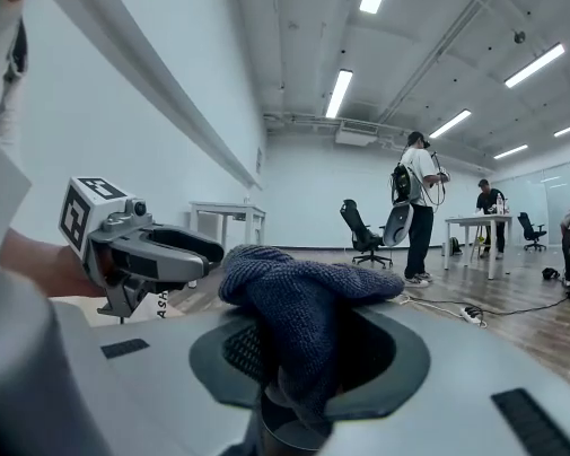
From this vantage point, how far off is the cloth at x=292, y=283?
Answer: About 0.06 meters from the camera.
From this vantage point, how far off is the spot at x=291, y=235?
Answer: About 4.02 meters from the camera.
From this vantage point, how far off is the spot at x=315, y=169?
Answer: About 3.95 meters from the camera.
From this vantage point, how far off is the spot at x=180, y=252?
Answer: About 0.16 meters from the camera.
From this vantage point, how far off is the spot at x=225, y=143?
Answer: About 1.85 meters from the camera.
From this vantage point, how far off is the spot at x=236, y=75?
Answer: About 1.72 meters from the camera.
